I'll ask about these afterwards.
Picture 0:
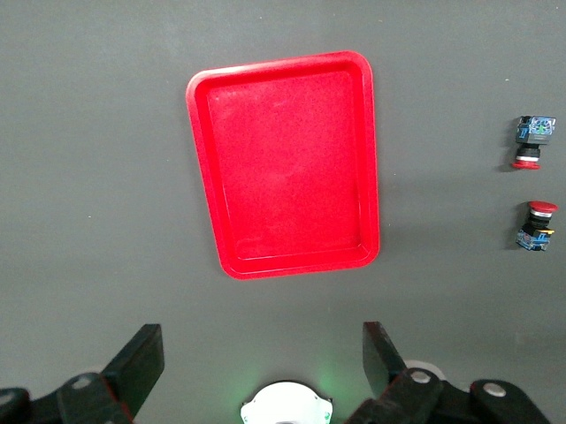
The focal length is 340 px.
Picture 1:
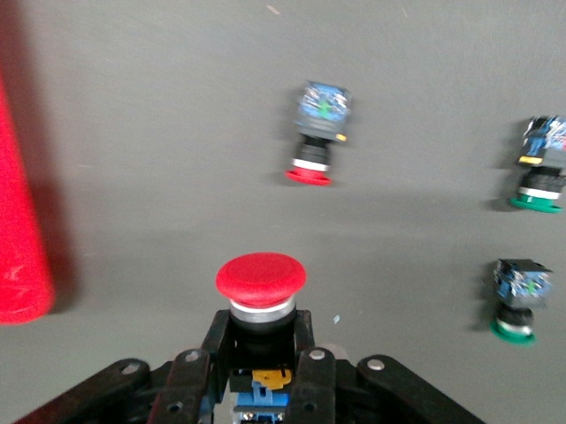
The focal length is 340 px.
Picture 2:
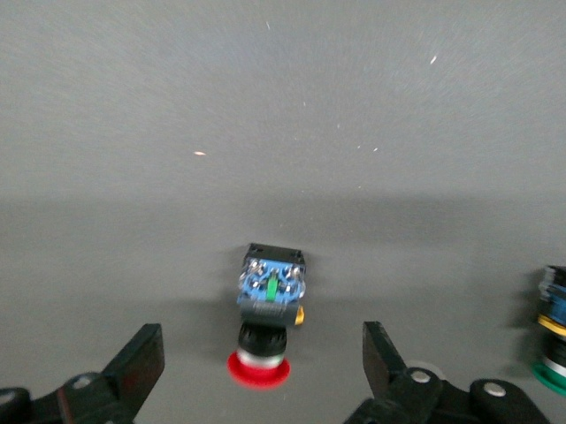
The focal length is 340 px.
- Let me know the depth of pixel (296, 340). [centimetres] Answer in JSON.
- {"value_cm": 22.6}
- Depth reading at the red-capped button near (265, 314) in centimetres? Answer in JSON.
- {"value_cm": 18.8}
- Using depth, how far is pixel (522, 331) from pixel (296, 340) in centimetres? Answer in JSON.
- {"value_cm": 15.4}
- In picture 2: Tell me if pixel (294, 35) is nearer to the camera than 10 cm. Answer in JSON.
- {"value": false}
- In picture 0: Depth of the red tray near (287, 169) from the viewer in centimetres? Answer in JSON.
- {"value_cm": 54.2}
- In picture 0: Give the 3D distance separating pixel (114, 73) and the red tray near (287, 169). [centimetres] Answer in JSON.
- {"value_cm": 29.0}
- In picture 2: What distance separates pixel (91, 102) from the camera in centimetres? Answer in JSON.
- {"value_cm": 18.9}
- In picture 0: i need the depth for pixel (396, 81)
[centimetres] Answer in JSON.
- {"value_cm": 50.2}
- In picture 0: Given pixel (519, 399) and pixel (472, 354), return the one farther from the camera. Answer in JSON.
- {"value": "pixel (472, 354)"}
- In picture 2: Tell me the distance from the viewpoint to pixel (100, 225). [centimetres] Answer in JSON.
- {"value_cm": 20.5}
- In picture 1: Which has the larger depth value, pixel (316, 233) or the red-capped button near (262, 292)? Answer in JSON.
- {"value": "pixel (316, 233)"}
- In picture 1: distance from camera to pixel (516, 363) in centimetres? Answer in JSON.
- {"value_cm": 36.6}
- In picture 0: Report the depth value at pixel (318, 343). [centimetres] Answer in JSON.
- {"value_cm": 65.4}
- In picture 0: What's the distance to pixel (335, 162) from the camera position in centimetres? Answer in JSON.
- {"value_cm": 53.9}
